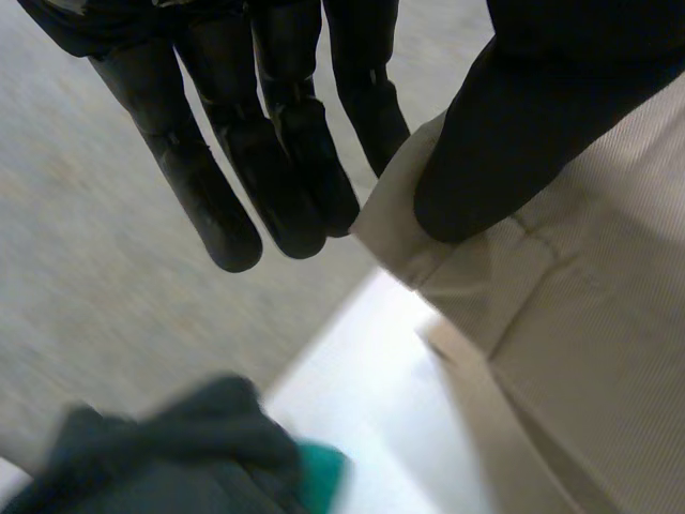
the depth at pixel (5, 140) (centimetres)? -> Maybe 50.9 cm.
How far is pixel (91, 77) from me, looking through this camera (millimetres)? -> 528 mm, roughly.
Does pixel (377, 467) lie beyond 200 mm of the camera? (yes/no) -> yes
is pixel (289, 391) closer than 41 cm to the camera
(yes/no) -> no
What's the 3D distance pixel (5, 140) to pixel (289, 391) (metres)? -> It's about 0.473 m.
